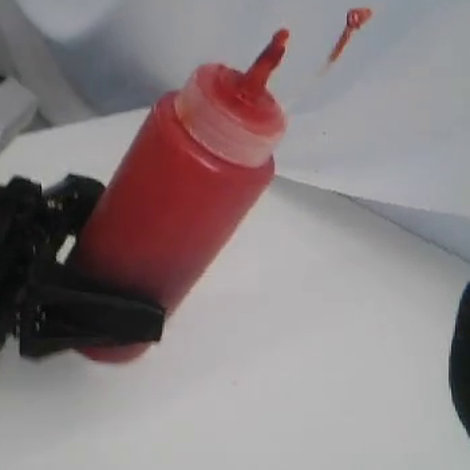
distance camera to the bottle:
31.0 cm
